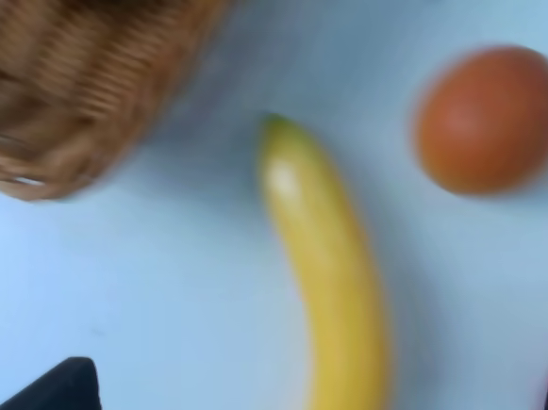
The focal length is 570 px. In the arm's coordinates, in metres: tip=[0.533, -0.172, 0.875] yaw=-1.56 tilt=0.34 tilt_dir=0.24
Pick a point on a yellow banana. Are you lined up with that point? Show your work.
Yellow banana: pixel (325, 284)
Where the gripper would land: (333, 283)
Gap right in the picture ≈ -0.003 m
Gap up in the picture ≈ -0.001 m
Picture right, in the arm's axes = (cos(yaw), sin(yaw)) = (cos(-1.56), sin(-1.56)) = (0.011, -1.000)
Picture up, in the arm's axes = (-sin(yaw), cos(yaw)) = (1.000, 0.011)
Move = gap right × picture right + gap up × picture up = -0.003 × (0.011, -1.000) + (-0.001) × (1.000, 0.011) = (-0.001, 0.003) m
New position = tip + move = (0.533, -0.172) + (-0.001, 0.003) = (0.532, -0.169) m
Length of the move = √((-0.001)² + 0.003²) = 0.003 m
Lined up (within 0.02 m)? 0.003 < 0.02, so yes
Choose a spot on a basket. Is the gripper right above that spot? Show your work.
Basket: pixel (86, 85)
Where the gripper would land: (333, 283)
Gap right in the picture ≈ -0.116 m
Gap up in the picture ≈ 0.090 m
Picture right, in the arm's axes = (cos(yaw), sin(yaw)) = (cos(-1.56), sin(-1.56)) = (0.011, -1.000)
Picture up, in the arm's axes = (-sin(yaw), cos(yaw)) = (1.000, 0.011)
Move = gap right × picture right + gap up × picture up = -0.116 × (0.011, -1.000) + 0.090 × (1.000, 0.011) = (0.089, 0.117) m
New position = tip + move = (0.533, -0.172) + (0.089, 0.117) = (0.622, -0.055) m
Length of the move = √(0.089² + 0.117²) = 0.147 m
Lined up (within 0.02 m)? 0.147 ≥ 0.02, so no
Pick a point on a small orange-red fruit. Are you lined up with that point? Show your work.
Small orange-red fruit: pixel (489, 117)
Where the gripper would land: (333, 283)
Gap right in the picture ≈ 0.061 m
Gap up in the picture ≈ 0.067 m
Picture right, in the arm's axes = (cos(yaw), sin(yaw)) = (cos(-1.56), sin(-1.56)) = (0.011, -1.000)
Picture up, in the arm's axes = (-sin(yaw), cos(yaw)) = (1.000, 0.011)
Move = gap right × picture right + gap up × picture up = 0.061 × (0.011, -1.000) + 0.067 × (1.000, 0.011) = (0.068, -0.060) m
New position = tip + move = (0.533, -0.172) + (0.068, -0.060) = (0.601, -0.232) m
Length of the move = √(0.068² + (-0.060)²) = 0.091 m
Lined up (within 0.02 m)? 0.091 ≥ 0.02, so no
